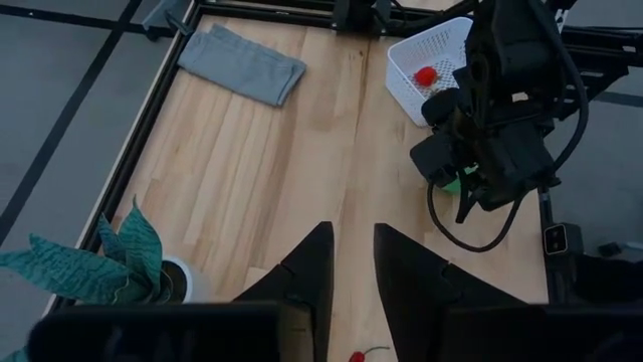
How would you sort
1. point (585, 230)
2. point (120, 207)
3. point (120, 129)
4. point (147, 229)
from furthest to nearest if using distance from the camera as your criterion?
point (120, 129)
point (585, 230)
point (120, 207)
point (147, 229)

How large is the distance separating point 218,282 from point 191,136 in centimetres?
28.3

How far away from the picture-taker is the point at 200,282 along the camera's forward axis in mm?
477

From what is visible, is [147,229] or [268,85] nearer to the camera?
[147,229]

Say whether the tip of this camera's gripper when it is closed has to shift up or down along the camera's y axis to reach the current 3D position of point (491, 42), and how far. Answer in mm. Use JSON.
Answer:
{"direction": "up", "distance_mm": 148}

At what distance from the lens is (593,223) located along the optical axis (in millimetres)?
1391

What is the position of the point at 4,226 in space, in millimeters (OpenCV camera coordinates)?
(-1410, 189, 1422)

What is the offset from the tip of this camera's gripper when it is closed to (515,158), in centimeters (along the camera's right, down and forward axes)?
(18.3, -4.5, 21.6)

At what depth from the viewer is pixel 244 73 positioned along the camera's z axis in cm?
67.5

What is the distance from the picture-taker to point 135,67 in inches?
69.61

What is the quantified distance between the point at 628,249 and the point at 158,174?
176.3 centimetres

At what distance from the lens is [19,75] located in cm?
174.1

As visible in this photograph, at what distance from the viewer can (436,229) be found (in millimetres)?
548

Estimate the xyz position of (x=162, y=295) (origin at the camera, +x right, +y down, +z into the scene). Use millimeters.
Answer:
(-194, 134, 389)

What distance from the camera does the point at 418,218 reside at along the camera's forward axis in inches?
21.90

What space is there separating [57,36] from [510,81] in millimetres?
2431

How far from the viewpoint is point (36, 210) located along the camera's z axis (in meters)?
1.45

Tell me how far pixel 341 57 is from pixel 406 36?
15.7 centimetres

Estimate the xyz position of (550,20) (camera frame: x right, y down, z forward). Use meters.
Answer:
(0.210, -0.151, 0.298)

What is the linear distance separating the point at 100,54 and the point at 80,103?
32.9 centimetres

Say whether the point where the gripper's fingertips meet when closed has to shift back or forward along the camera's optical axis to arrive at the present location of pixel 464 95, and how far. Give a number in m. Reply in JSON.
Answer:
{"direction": "forward", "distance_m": 0.241}

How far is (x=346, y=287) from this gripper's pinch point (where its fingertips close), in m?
0.43

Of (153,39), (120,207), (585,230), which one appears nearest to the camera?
(120,207)

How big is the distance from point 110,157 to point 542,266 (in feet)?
5.73

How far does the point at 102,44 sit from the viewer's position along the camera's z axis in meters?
1.83

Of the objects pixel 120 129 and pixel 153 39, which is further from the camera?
pixel 153 39
